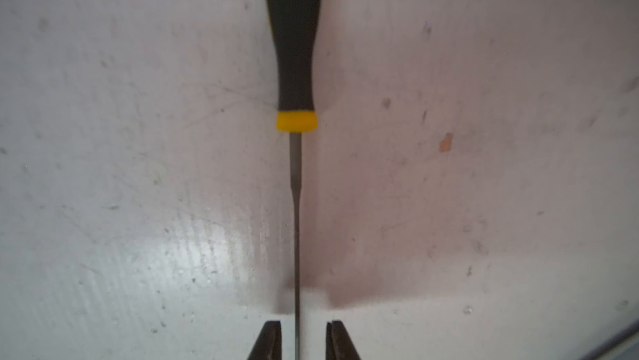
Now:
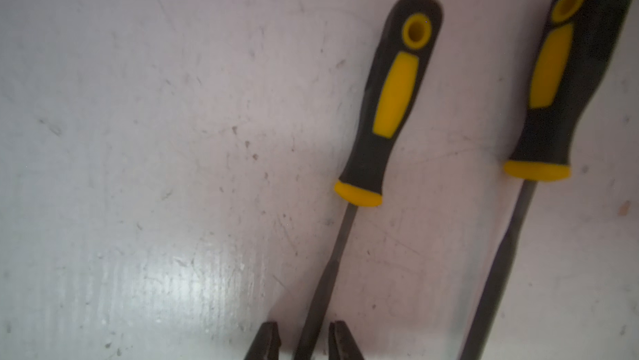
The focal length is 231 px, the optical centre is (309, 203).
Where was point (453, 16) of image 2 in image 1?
out of view
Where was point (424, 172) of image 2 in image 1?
[192, 137]
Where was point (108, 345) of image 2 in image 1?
out of view
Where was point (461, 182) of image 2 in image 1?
[239, 142]
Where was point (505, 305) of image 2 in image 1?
[332, 262]
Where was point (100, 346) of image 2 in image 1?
out of view
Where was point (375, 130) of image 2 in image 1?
moved
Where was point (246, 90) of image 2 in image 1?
out of view
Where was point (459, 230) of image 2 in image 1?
[256, 194]
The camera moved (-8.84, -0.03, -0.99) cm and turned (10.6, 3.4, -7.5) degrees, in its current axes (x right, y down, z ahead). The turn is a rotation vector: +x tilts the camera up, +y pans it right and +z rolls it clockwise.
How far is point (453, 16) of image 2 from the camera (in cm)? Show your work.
Match in image 1: out of view, so can't triangulate
Depth by eye ≈ 8.1 cm
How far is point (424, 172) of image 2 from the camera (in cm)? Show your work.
Match in image 1: (192, 137)
Lens distortion: small
Without the rotation = (192, 137) rotated by (-10.6, -3.4, 7.5) degrees = (186, 165)
Parallax in x = 186 − 424 = -238 px
Pixels from centre = 186 − 309 = -123 px
Depth = (focal length × move right − pixels from centre × move ahead) ÷ parallax = (231 × (-8.84) − (-123) × (-0.99)) ÷ (-238) = (-2042.04 − 121.77) ÷ (-238) = -2163.81 ÷ (-238) = 9.1 cm
